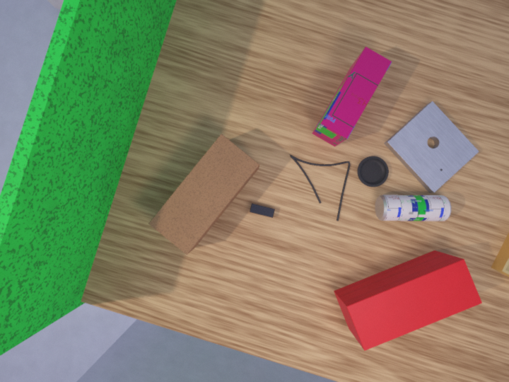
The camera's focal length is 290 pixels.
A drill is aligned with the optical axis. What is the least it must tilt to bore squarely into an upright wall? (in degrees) 89°
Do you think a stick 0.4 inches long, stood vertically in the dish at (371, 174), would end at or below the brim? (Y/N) N
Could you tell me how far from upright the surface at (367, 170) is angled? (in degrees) 90°
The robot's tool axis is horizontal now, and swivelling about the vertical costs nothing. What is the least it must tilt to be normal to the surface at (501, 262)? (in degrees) 1°
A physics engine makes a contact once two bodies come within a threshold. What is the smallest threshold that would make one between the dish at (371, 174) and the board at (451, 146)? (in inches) 1.1 inches
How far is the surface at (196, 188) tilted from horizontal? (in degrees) 0°
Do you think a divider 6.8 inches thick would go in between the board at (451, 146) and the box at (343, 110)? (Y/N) N
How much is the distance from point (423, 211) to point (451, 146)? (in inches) 6.3 inches
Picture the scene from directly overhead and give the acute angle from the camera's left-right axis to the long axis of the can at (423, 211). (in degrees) 0°
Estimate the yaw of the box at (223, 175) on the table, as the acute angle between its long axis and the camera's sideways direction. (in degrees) 51°
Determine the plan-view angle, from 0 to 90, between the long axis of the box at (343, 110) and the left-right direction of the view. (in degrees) 60°
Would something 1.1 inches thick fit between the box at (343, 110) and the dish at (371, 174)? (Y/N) Y
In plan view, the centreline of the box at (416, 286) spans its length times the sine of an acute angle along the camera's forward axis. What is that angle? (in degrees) 22°
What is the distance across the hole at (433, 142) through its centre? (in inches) 1.0 inches
